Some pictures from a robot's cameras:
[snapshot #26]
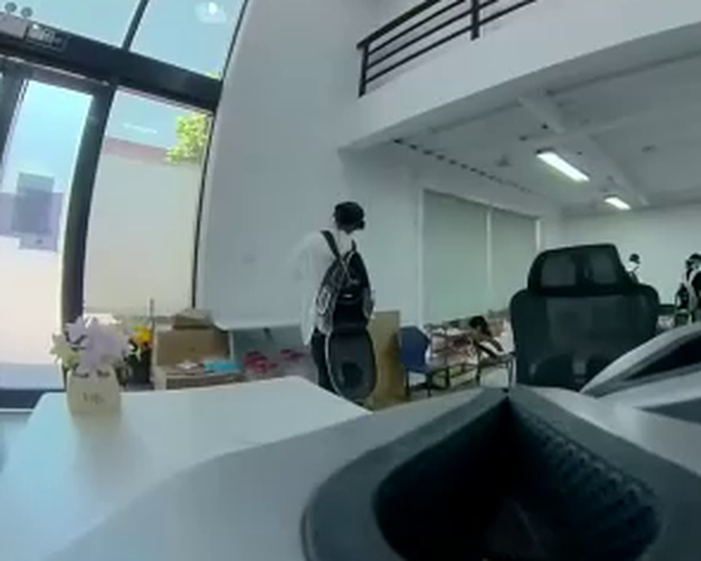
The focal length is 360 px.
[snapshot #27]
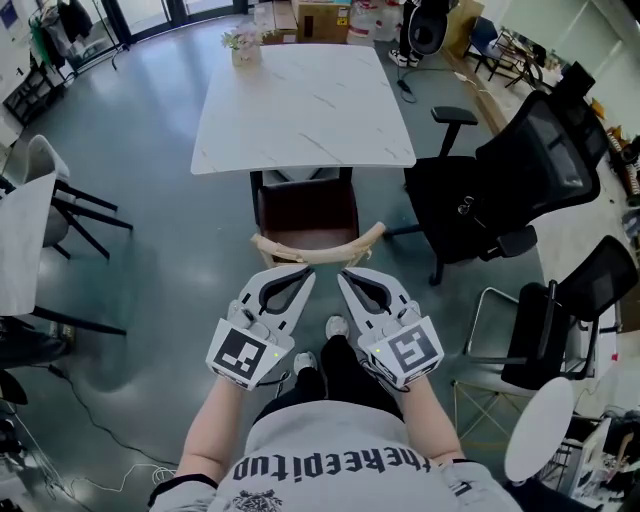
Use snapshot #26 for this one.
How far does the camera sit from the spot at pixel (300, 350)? 2.98 m
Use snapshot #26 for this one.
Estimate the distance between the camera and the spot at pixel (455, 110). 2.49 m
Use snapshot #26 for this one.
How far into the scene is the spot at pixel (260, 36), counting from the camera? 3.04 m
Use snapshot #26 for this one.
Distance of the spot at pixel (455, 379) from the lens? 4.06 m
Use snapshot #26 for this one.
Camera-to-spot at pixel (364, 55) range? 3.53 m
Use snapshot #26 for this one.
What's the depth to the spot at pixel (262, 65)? 3.09 m
